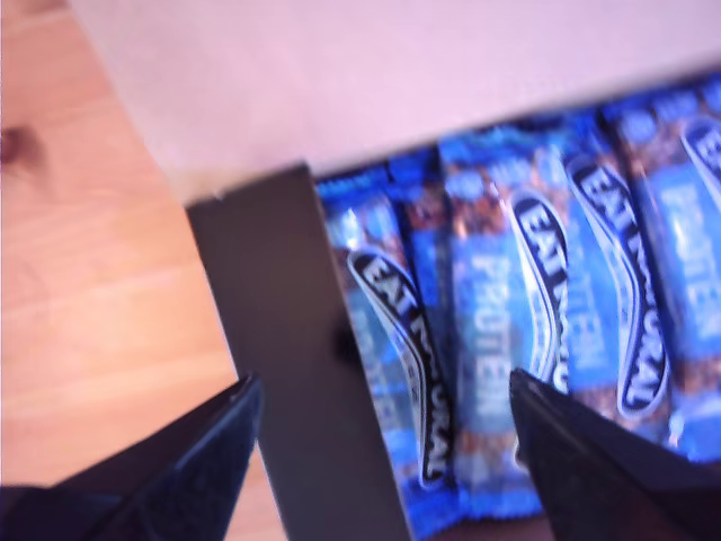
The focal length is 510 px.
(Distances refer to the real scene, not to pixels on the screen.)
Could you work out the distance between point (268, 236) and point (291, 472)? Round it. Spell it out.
eight centimetres
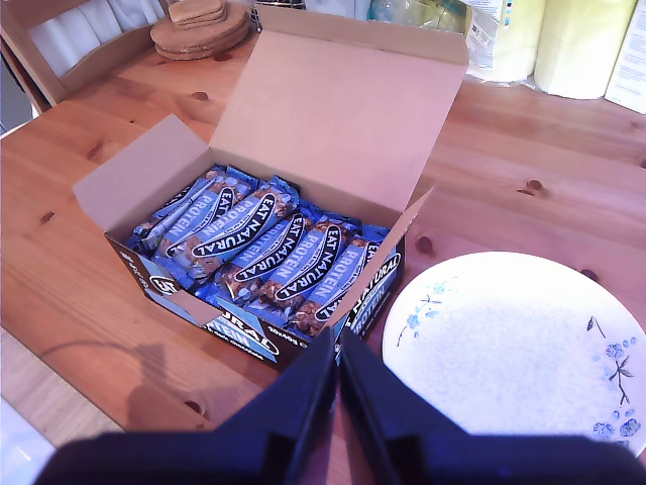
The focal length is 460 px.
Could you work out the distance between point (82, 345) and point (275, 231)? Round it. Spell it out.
twenty-two centimetres
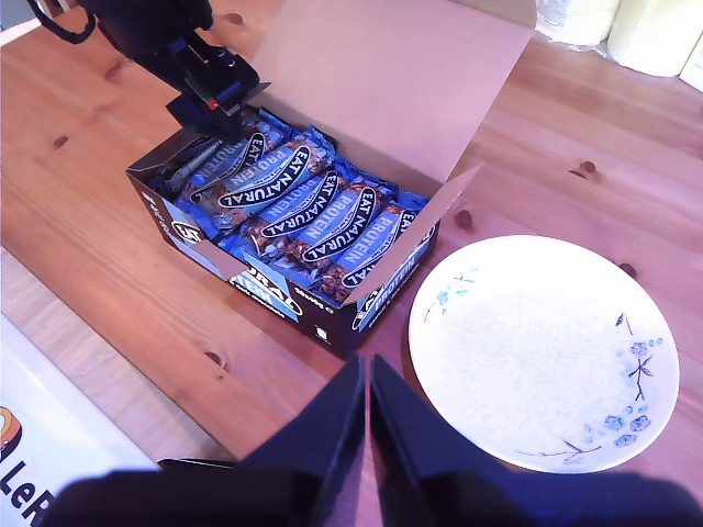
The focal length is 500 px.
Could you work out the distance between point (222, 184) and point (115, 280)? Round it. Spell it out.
fourteen centimetres
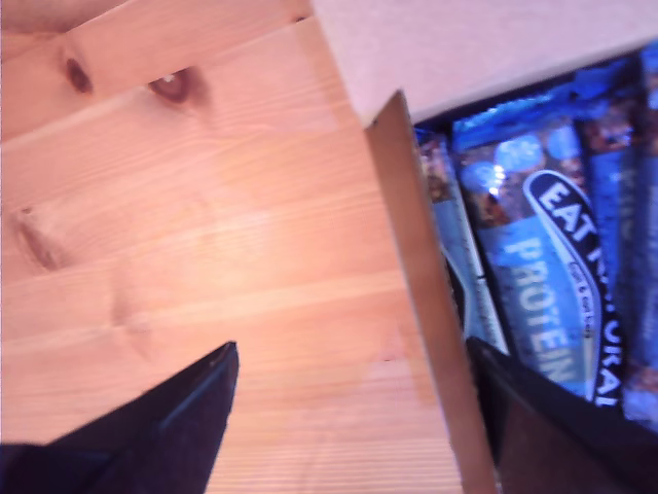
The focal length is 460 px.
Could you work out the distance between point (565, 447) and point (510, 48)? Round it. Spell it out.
ten centimetres
